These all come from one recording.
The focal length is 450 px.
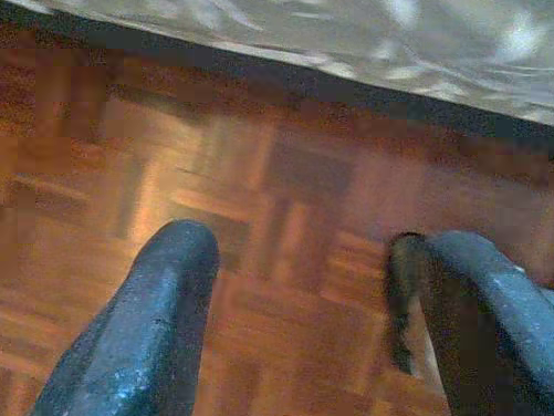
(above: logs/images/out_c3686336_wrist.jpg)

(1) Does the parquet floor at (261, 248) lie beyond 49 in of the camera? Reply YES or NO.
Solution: NO.
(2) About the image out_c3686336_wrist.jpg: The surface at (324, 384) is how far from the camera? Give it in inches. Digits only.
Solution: 26.2
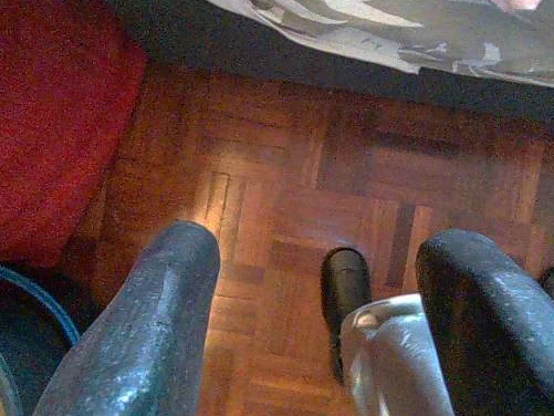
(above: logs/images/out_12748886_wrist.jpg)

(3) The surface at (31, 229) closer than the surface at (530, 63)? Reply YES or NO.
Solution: NO.
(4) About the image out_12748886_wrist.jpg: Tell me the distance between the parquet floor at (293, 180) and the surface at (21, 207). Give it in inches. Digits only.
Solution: 13.7
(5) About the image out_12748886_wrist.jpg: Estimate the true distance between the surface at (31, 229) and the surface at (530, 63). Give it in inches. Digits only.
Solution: 22.1
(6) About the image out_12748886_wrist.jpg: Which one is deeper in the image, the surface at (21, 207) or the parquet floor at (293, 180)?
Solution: parquet floor at (293, 180)
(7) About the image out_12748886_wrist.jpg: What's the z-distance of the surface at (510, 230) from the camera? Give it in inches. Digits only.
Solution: 25.8
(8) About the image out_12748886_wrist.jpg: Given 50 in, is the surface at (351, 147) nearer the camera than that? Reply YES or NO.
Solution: YES.
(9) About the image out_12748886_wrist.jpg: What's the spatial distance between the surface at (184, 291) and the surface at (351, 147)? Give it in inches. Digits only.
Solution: 23.9
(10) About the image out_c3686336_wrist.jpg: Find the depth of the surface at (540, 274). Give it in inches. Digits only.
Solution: 25.1
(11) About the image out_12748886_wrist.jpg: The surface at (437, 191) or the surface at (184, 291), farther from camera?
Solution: surface at (437, 191)
